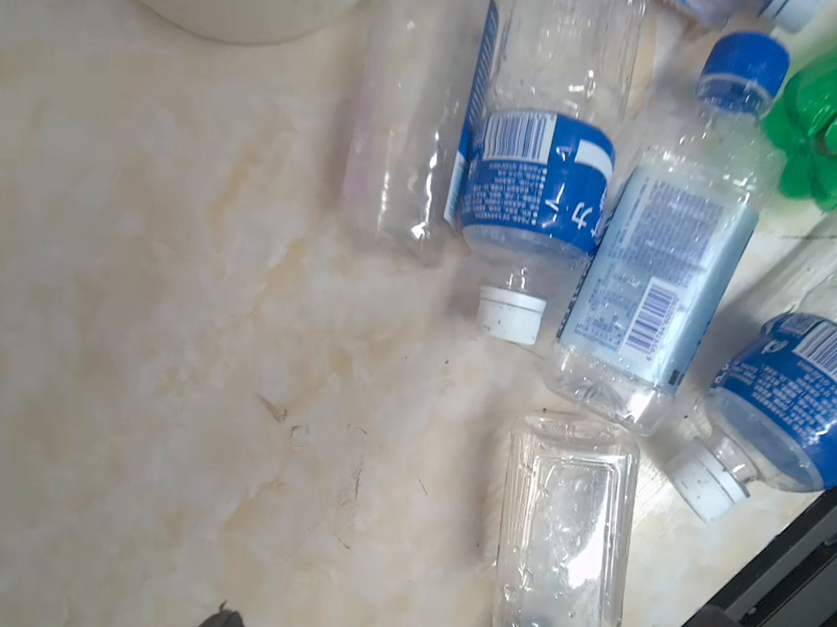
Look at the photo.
The breadth of the blue-capped bottle at (704, 179) is about 0.053 m.
